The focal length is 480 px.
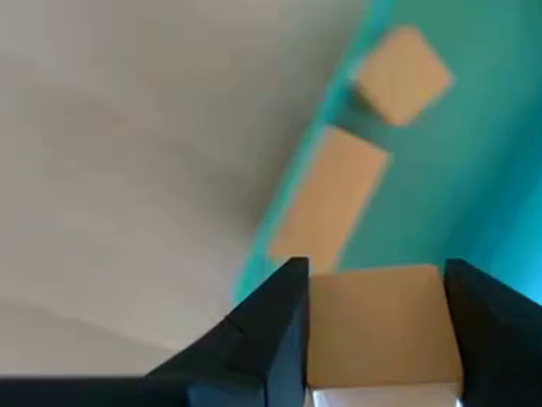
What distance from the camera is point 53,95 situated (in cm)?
19.6

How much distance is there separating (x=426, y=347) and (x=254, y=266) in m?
0.15

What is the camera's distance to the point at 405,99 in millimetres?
208

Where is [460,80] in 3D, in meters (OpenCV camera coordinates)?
(0.095, -0.062, 0.232)

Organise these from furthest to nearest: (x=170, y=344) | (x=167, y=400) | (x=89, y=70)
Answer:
1. (x=170, y=344)
2. (x=89, y=70)
3. (x=167, y=400)

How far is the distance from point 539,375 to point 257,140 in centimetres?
17.3

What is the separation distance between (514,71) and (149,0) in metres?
0.18

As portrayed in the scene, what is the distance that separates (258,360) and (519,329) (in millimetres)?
40

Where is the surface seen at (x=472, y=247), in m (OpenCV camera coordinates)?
(0.115, 0.025, 0.261)

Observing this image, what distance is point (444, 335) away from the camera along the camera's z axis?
0.09 m

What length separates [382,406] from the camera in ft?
0.29

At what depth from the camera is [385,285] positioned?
99 mm

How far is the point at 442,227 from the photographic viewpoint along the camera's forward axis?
0.836 ft

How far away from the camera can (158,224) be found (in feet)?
0.72

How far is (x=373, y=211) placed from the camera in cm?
24.5

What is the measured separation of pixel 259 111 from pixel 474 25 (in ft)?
0.37

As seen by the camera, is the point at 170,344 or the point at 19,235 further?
the point at 170,344

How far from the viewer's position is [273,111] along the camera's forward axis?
0.710ft

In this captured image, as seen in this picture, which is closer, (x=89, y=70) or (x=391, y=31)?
(x=89, y=70)

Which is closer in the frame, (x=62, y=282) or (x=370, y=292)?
(x=370, y=292)

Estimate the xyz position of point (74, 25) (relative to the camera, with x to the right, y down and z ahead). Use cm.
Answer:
(-7.3, -6.7, 19.0)

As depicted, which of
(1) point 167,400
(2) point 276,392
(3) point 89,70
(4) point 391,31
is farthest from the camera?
(4) point 391,31
